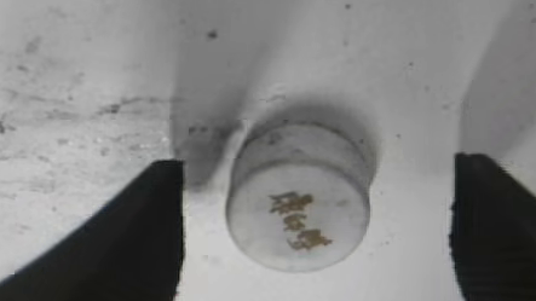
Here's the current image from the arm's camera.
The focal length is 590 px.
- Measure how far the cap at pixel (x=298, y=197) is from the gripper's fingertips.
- Measured at the fingertips, my distance to the cap at pixel (x=298, y=197) is 1.0 centimeters.
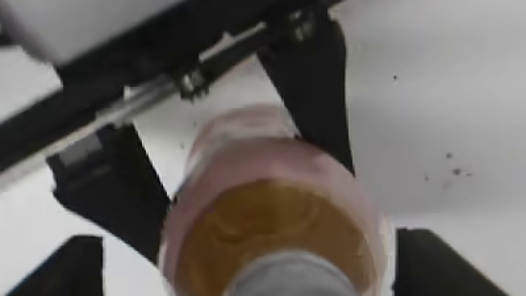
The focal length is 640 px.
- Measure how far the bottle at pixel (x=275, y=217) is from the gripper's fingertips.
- Measured at the fingertips, my distance to the bottle at pixel (x=275, y=217) is 2.5 centimeters.
